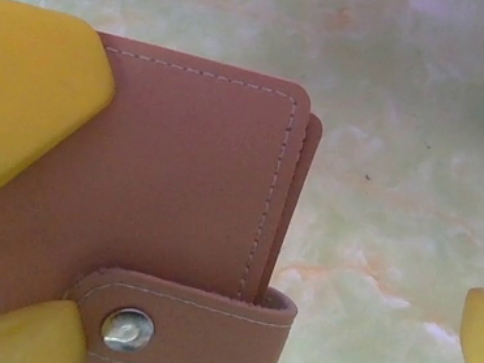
What's the distance to the reddish-brown leather wallet from the camera position?
A) 0.089 m
B) 0.009 m
C) 0.020 m
D) 0.042 m
A) 0.089 m
How should I move, left or right, to get my gripper in line with the reddish-brown leather wallet?
A) right
B) left
B) left
Looking through the wrist camera, do I go up or down to face the reddish-brown leather wallet head-on?
A) down
B) up
B) up
